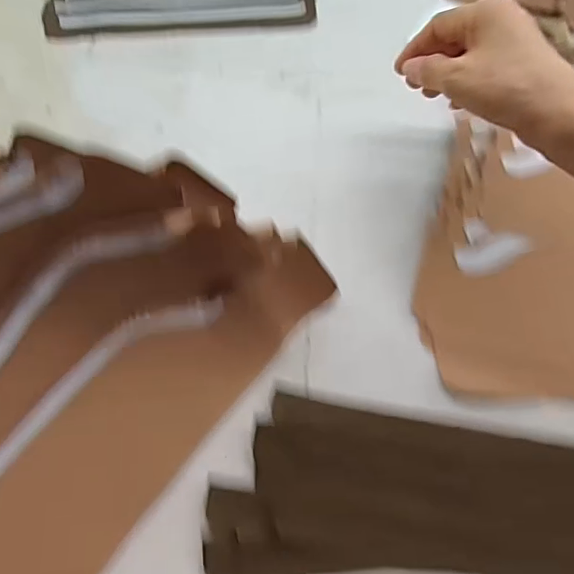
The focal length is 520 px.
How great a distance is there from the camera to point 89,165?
0.258 meters

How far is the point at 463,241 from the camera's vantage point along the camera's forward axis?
374 millimetres

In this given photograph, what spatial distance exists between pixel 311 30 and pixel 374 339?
311 mm

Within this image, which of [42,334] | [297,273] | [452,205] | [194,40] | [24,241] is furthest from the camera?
[194,40]

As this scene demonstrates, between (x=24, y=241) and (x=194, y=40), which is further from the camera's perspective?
(x=194, y=40)

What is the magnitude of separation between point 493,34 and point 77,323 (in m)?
0.283

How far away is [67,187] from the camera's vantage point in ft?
0.833

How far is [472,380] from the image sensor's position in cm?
34.8

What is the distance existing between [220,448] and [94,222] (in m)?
0.154

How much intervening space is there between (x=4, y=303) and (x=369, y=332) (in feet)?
0.748

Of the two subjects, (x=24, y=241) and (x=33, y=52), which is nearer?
(x=24, y=241)

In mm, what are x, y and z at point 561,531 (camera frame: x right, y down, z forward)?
(162, 144, 319)

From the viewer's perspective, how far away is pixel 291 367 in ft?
1.143

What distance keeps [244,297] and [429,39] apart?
21.1cm

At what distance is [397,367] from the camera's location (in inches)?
14.01

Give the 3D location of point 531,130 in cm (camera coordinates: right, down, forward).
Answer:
(13.1, -8.4, 28.5)

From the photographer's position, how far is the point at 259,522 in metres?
0.295

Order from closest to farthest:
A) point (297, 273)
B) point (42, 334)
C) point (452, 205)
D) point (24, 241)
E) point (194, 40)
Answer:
point (24, 241) < point (42, 334) < point (297, 273) < point (452, 205) < point (194, 40)

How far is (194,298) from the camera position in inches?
12.52

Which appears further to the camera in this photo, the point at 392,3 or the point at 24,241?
the point at 392,3

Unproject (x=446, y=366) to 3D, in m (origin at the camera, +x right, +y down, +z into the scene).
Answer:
(0.105, 0.052, 0.351)

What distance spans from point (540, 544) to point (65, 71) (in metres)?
0.521

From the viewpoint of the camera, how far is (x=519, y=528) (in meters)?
0.323
